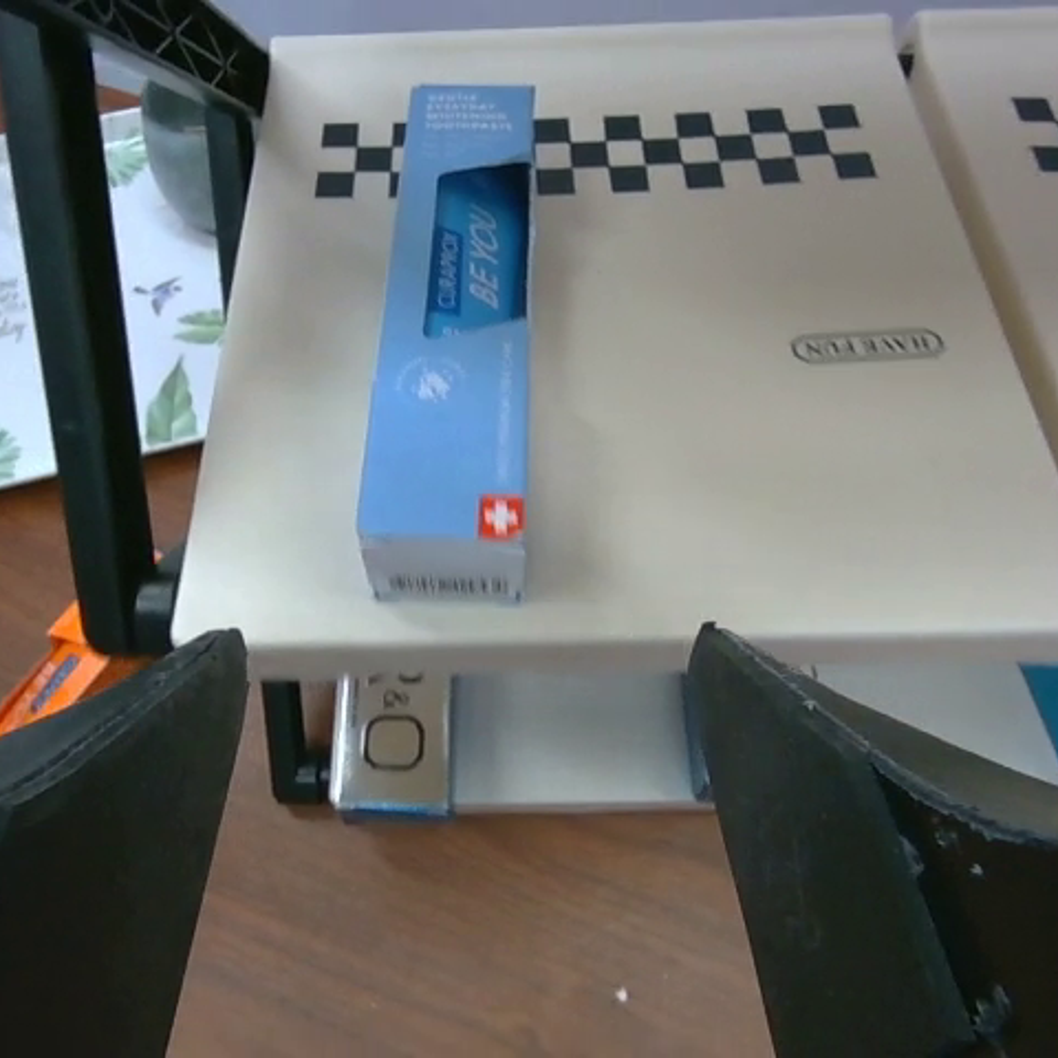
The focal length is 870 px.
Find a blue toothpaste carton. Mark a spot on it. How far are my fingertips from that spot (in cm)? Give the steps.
Where the fingertips would meet: at (465, 647), depth ≈ 14.9 cm
Blue toothpaste carton: at (448, 408), depth ≈ 20.0 cm
Forward = object depth − fingertip depth = 20.0 − 14.9 = 5.1 cm
Right of the fingertips ≈ -0.4 cm
Down from the fingertips ≈ -4.9 cm
Total distance = √(forward² + right² + down²) = √(5.1² + (-0.4)² + (-4.9)²) = 7.1 cm
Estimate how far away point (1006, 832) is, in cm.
6.3
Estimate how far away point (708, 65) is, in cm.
30.7
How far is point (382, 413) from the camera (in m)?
0.200
